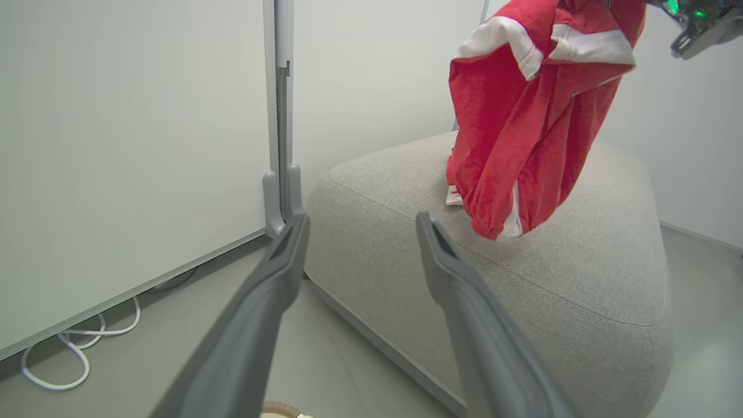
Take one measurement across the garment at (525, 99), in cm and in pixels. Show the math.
Actual size ≈ 16.0 cm
Endpoints: (451, 62), (595, 135)
Size in the image = √((595 - 451)² + (135 - 62)²) = 161 px
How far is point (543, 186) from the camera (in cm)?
28.1
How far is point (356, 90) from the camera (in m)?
0.86
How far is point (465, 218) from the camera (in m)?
0.39
